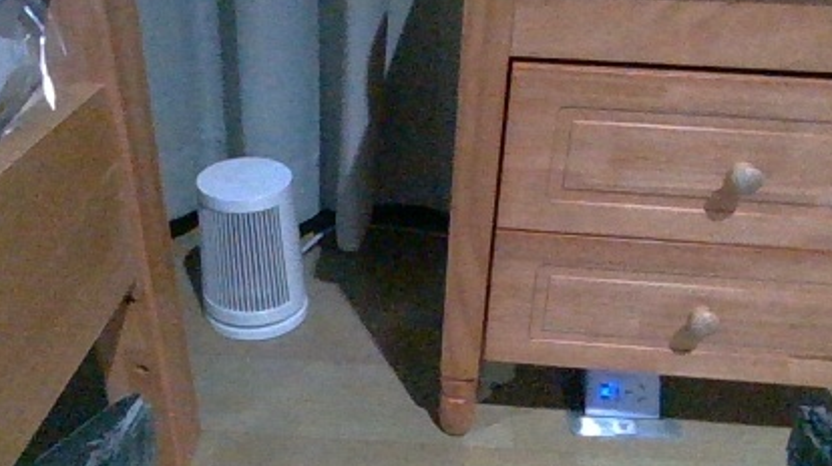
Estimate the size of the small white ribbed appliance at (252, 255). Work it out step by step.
Real size ≈ 21.6 cm
Endpoints: (247, 157), (257, 337)
Size in pixels = √((257 - 247)² + (337 - 157)²) = 180 px
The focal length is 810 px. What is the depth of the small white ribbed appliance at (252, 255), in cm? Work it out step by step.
Depth = focal length × real size / size in pixels = 810 × 21.6 / 180 = 97.2 cm
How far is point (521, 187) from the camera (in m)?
0.676
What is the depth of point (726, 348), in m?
0.739
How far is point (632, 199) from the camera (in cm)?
66.8
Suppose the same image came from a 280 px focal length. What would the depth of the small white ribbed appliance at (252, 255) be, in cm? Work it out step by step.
Depth = focal length × real size / size in pixels = 280 × 21.6 / 180 = 33.6 cm
